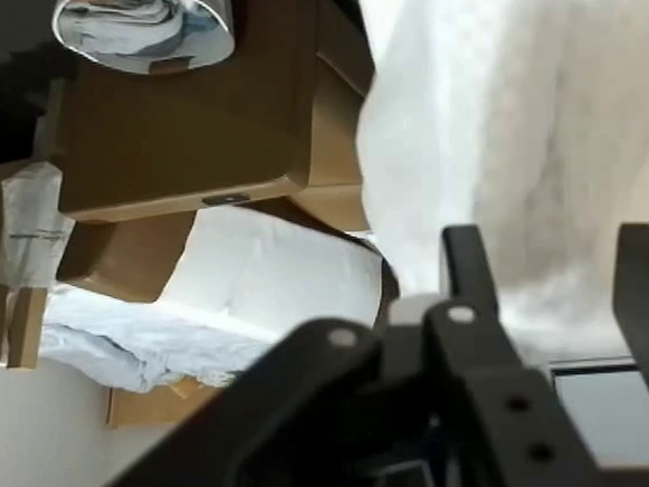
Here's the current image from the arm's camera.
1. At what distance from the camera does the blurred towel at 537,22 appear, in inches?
Looks like 6.1 in.
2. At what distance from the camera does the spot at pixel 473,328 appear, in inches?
Looks like 4.8 in.
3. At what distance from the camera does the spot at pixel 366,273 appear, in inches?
Looks like 118.4 in.
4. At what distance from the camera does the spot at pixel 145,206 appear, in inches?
Looks like 83.1 in.
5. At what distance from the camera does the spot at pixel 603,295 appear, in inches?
Looks like 6.9 in.
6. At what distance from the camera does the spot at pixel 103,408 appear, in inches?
Looks like 180.3 in.
